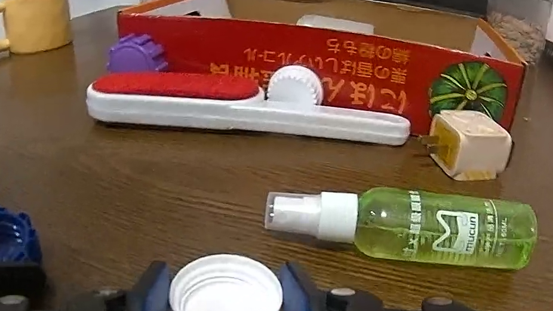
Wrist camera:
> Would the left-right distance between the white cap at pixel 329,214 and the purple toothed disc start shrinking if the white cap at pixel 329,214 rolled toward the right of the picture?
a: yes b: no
b
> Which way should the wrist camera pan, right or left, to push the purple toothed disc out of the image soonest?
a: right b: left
a
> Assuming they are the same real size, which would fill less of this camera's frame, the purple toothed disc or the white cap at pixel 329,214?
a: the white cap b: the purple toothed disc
b
